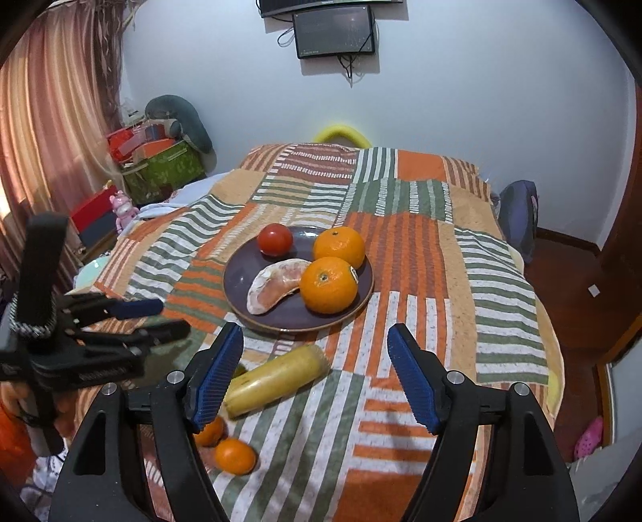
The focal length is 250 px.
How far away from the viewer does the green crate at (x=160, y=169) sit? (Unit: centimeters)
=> 123.1cm.
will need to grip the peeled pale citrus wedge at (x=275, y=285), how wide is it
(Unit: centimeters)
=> 4.3cm.
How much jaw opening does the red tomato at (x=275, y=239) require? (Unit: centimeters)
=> 4.9cm.
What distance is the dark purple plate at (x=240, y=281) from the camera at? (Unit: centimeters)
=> 31.8cm.
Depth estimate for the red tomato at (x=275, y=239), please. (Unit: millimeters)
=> 336mm.
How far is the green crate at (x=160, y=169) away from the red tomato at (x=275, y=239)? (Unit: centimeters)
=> 138.2cm.
